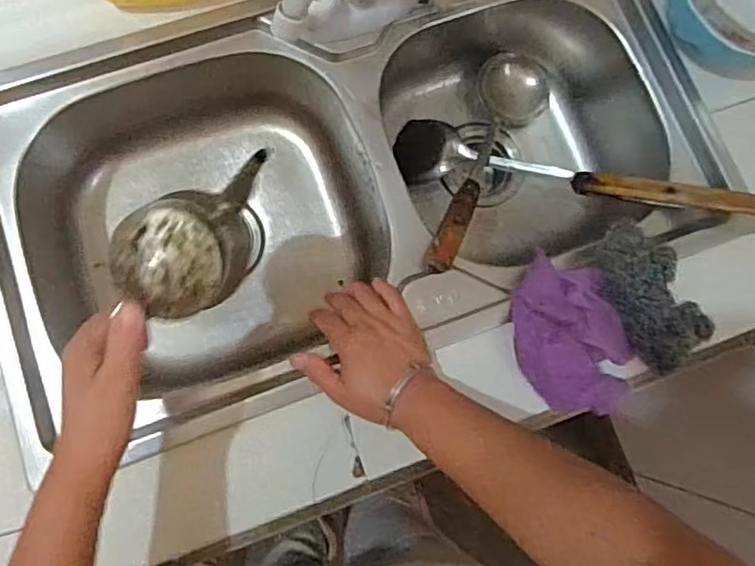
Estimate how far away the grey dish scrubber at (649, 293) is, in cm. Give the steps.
Edge pixels: (614, 226), (685, 359)
Actual span ~ 14.2 cm
Span in pixels = sqrt((685 - 614)**2 + (359 - 226)**2) = 151 px
Focal length ~ 640 px
Distance from the camera = focal length * actual span / span in pixels = 640 * 14.2 / 151 = 60.2 cm
